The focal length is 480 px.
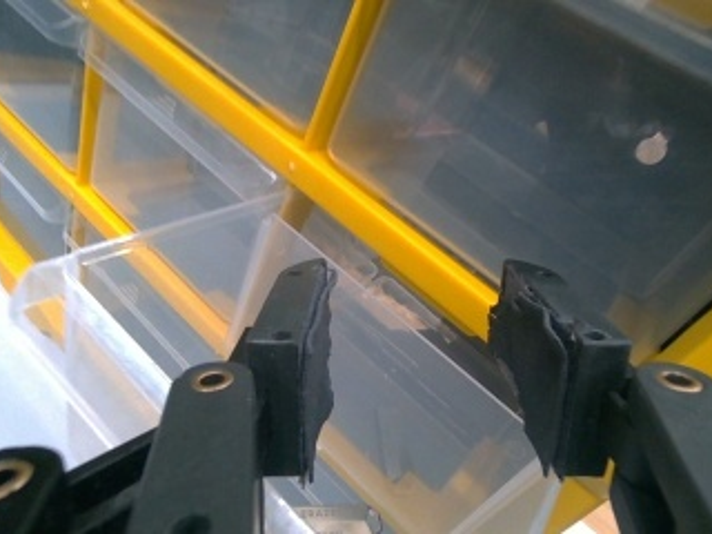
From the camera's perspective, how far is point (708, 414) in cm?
5.9

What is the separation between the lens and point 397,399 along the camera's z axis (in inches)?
6.63

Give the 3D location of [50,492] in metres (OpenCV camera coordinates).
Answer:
(-0.034, 0.025, 0.054)

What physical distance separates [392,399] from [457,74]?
107 millimetres

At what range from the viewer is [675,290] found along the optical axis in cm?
11.3

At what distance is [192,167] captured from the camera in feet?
0.652

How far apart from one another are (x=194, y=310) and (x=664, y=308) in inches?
7.10

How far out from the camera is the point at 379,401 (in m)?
0.173

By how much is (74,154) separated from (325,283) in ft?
0.679

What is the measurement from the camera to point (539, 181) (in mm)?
124

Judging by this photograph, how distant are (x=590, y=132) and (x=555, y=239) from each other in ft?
0.092

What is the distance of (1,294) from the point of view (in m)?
0.320

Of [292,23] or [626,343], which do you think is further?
[292,23]

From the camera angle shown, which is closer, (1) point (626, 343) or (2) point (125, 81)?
(1) point (626, 343)

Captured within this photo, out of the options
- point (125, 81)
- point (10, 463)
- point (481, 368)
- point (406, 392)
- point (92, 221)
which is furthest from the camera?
point (92, 221)

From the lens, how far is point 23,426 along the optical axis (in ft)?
0.870

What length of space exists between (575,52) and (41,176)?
26.7 cm

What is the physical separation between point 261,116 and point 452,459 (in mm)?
133

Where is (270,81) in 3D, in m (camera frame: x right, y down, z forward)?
(-0.029, -0.063, 0.164)

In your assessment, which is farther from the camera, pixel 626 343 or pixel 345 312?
pixel 345 312

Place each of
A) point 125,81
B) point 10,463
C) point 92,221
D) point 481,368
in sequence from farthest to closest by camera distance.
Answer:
point 92,221, point 125,81, point 481,368, point 10,463

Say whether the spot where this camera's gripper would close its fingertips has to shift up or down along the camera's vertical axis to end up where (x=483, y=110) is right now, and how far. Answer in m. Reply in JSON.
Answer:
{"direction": "up", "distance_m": 0.050}

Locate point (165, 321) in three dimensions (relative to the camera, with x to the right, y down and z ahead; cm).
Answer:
(-8.9, 2.6, 23.0)

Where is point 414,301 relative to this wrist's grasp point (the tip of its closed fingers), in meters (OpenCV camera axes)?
(0.006, 0.002, 0.042)

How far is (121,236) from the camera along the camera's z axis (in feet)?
0.749

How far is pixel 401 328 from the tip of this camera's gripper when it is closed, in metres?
0.043

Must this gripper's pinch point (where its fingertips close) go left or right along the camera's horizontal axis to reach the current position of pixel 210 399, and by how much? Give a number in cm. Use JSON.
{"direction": "left", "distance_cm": 3.3}
